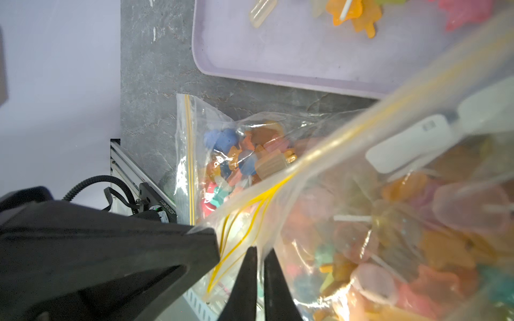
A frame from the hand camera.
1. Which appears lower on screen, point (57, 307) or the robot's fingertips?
Point (57, 307)
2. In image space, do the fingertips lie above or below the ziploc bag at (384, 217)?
Below
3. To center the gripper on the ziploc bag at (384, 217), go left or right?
Right
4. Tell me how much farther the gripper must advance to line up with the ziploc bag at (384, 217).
About 12 millimetres
